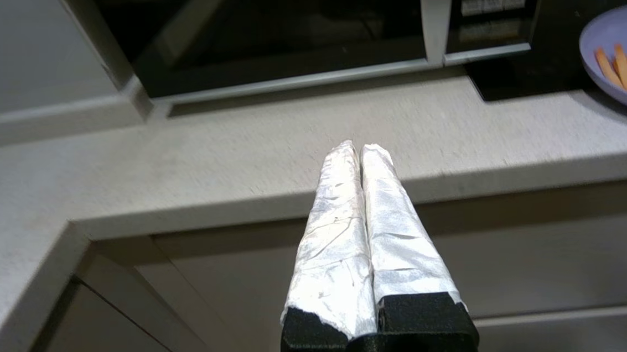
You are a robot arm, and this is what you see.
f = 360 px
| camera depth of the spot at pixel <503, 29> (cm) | 40.6 |
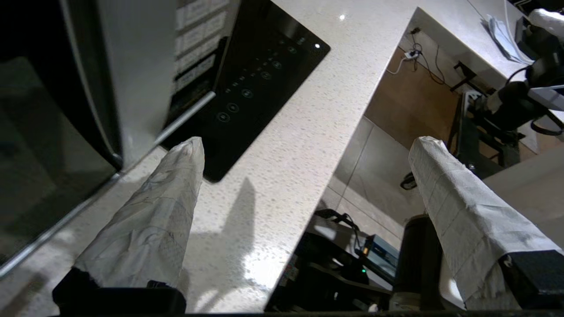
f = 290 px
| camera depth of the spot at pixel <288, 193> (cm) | 32.2 |
